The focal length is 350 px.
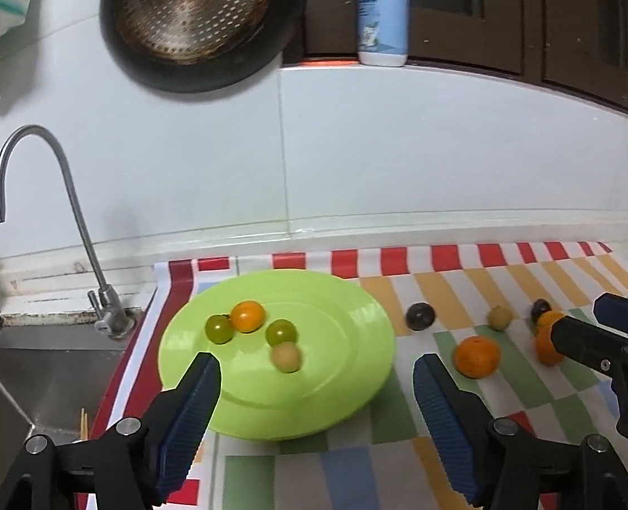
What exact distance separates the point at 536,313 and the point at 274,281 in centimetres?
29.9

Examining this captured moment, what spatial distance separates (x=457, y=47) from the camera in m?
0.389

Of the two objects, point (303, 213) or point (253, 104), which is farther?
point (303, 213)

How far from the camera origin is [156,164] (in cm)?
36.7

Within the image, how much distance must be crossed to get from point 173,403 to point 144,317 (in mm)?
323

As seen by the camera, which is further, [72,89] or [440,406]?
[72,89]

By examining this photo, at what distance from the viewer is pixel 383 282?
40.4cm

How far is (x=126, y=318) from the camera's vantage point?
36.5cm

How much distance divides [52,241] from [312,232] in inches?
14.79

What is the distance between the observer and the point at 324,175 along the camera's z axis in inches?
15.77

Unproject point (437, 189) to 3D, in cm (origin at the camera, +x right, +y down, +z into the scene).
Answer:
(16.0, -8.6, 42.4)

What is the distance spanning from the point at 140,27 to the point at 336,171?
0.903ft

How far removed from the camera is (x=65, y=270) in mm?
402

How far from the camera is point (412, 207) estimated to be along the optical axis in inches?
17.06

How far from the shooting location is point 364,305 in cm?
34.2

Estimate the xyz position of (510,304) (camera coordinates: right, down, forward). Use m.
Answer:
(0.232, 0.057, 0.356)

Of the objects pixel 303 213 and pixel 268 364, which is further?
pixel 303 213
